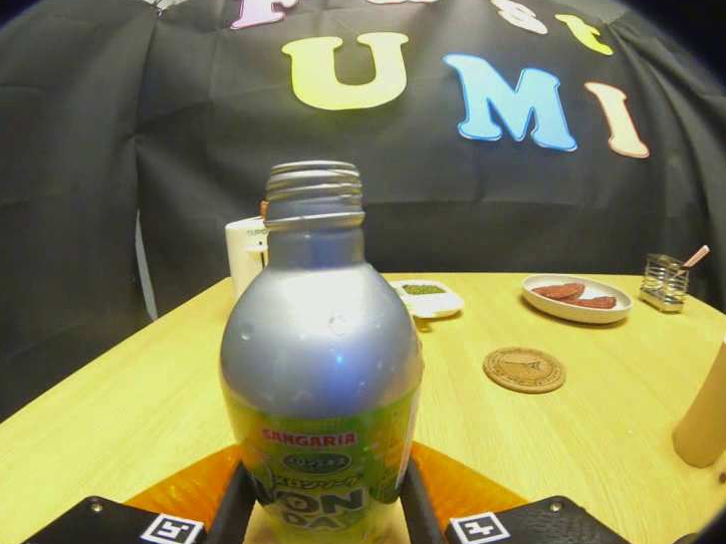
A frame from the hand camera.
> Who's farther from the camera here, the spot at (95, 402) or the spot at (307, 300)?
The spot at (95, 402)
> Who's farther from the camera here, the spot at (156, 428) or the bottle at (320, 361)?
The spot at (156, 428)
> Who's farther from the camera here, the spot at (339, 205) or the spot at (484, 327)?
The spot at (484, 327)
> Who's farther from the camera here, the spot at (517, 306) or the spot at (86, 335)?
The spot at (86, 335)
